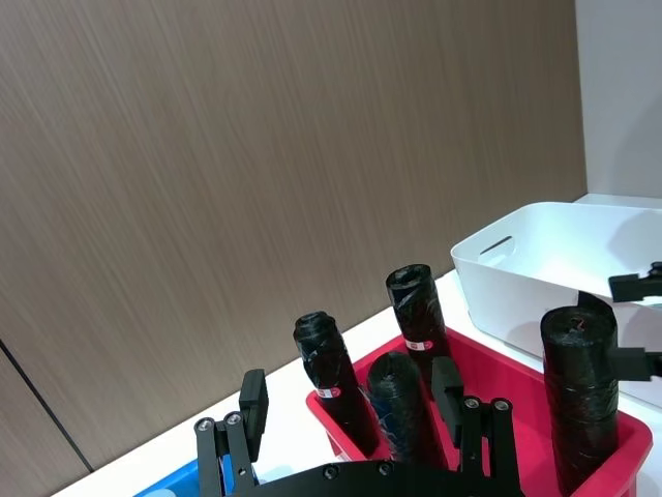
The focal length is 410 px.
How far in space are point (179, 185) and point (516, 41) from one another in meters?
0.618

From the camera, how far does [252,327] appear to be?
583mm

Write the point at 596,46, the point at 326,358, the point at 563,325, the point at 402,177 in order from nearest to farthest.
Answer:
the point at 563,325
the point at 326,358
the point at 402,177
the point at 596,46

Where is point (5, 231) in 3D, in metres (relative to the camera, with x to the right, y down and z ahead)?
(-0.353, -0.013, 0.434)

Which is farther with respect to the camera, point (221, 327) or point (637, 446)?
point (221, 327)

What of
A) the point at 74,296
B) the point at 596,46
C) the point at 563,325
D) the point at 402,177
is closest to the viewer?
the point at 563,325

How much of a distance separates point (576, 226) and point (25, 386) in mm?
731

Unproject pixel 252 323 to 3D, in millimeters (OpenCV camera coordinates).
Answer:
(-115, 114, 582)

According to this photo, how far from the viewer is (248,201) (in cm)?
54.8

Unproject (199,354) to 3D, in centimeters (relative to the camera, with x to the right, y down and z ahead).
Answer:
(-18.3, 15.2, 55.5)

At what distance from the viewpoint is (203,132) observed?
1.659ft

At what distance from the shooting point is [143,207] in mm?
491

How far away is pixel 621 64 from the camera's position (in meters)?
0.726

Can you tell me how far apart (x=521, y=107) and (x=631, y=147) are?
23.0 centimetres

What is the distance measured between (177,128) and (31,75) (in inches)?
5.86

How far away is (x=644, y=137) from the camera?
73.8cm

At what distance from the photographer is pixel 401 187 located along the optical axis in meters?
0.655

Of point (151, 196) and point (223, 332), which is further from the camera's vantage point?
point (223, 332)

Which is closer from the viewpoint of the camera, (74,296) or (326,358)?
(326,358)

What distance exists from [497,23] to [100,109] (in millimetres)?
622

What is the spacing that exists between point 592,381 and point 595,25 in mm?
752

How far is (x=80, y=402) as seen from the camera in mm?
498

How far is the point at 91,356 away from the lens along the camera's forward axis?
49.5 centimetres
